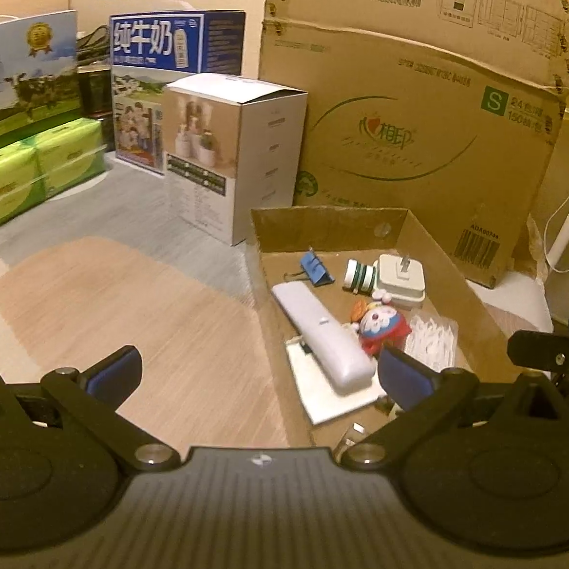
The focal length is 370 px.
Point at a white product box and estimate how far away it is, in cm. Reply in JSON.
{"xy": [232, 157], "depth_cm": 38.5}
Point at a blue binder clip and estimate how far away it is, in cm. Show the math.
Position in the image: (315, 267)
Edges: (304, 254), (325, 285)
Apparent size = √((325 − 304)² + (285 − 254)²) = 37 px
Physical size ≈ 4.4 cm
Distance from the camera = focal length × physical size ÷ apparent size = 370 × 4.4 ÷ 37 = 44.0 cm
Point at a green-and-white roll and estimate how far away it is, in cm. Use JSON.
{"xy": [359, 275], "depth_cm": 38.9}
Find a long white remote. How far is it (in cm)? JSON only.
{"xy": [322, 330], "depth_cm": 32.2}
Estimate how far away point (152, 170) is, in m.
0.600
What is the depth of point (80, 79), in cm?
54.5
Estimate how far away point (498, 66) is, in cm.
29.2
